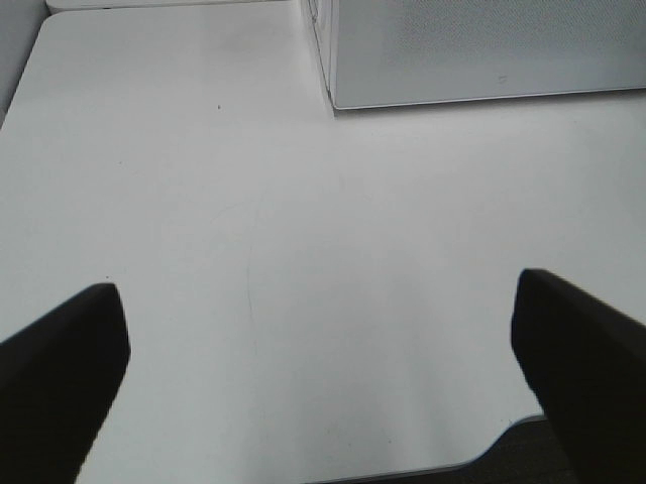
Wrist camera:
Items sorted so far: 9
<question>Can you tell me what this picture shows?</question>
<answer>Two dark gripper fingers reach in from the lower corners over a mostly empty, pale surface with a grey panel or box at the top right.</answer>
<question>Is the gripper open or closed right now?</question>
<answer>It's open.</answer>
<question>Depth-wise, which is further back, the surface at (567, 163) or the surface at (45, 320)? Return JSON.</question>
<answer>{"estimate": "surface at (567, 163)"}</answer>
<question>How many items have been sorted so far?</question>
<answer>So far, 9 items have been sorted.</answer>
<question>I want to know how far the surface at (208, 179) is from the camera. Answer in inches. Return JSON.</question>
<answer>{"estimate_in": 19.1}</answer>
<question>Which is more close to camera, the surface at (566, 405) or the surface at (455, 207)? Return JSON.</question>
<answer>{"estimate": "surface at (566, 405)"}</answer>
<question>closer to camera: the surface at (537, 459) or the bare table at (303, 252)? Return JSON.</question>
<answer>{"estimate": "surface at (537, 459)"}</answer>
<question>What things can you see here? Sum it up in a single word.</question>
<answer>Surface</answer>
